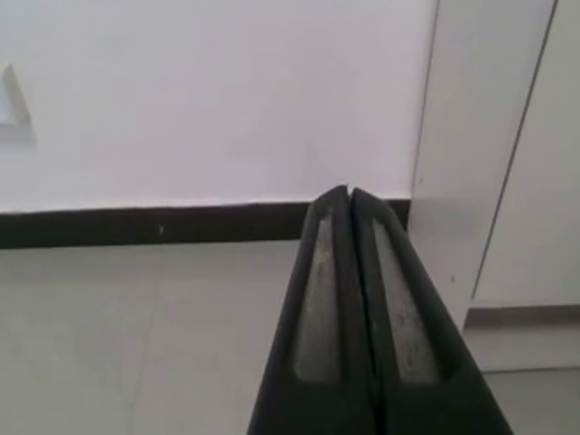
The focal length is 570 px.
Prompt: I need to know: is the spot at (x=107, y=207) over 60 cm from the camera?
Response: yes

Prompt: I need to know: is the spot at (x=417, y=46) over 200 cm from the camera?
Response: no

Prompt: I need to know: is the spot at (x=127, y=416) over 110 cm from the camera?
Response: no

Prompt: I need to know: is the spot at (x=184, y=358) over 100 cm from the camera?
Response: no

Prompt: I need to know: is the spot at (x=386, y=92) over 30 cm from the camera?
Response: yes

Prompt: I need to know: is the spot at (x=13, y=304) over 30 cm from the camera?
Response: yes

